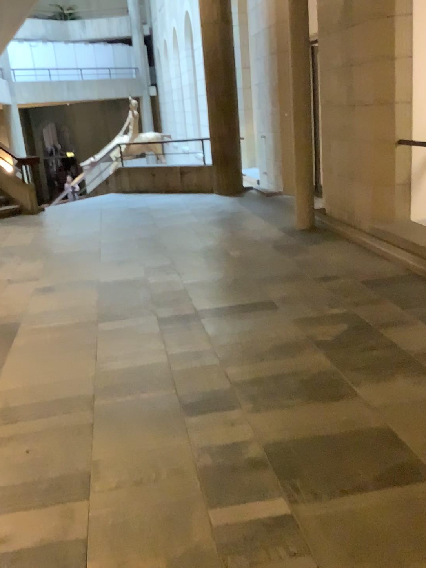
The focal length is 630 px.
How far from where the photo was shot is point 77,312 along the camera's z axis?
4908 mm

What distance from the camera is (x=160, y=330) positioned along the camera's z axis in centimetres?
432

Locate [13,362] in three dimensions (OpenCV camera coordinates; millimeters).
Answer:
(-1292, 508, 4029)

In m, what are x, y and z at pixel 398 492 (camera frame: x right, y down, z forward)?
(0.70, 0.79, 2.38)

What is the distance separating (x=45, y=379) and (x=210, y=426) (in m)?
1.22

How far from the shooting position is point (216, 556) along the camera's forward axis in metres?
2.11

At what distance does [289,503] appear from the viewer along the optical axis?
2.36 meters

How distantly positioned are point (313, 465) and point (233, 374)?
102 cm

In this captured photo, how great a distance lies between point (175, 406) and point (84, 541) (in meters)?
1.06

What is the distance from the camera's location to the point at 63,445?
294 centimetres

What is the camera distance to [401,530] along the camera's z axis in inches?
85.5

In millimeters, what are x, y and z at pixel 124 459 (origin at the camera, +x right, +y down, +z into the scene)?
(-390, 779, 2760)

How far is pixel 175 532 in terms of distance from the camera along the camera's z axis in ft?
7.38

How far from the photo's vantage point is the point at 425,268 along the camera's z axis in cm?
476

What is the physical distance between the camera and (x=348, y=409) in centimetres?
305
